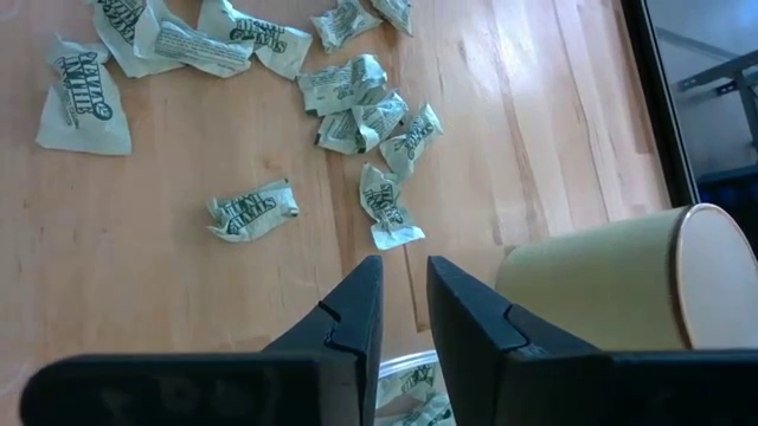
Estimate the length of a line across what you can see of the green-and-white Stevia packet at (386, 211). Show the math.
Actual size: about 5.1 cm
Opposite edges: (365, 165), (402, 244)
Size in the image = sqrt((402 - 365)^2 + (244 - 165)^2) = 87 px
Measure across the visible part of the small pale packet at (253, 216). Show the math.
Actual size: about 2.3 cm
Opposite edges: (247, 194), (259, 237)
Size in the image = sqrt((259 - 247)^2 + (237 - 194)^2) = 45 px
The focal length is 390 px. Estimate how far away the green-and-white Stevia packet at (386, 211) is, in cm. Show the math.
Depth = focal length * actual size / size in the image = 390 * 5.1 / 87 = 22.9 cm
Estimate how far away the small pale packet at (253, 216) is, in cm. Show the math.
Depth = focal length * actual size / size in the image = 390 * 2.3 / 45 = 19.9 cm
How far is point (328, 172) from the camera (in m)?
0.225
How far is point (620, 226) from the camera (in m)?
0.219
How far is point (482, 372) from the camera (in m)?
0.070
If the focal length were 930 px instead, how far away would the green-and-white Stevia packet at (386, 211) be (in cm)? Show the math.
Depth = focal length * actual size / size in the image = 930 * 5.1 / 87 = 54.5 cm
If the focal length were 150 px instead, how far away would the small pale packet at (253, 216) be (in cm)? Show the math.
Depth = focal length * actual size / size in the image = 150 * 2.3 / 45 = 7.7 cm
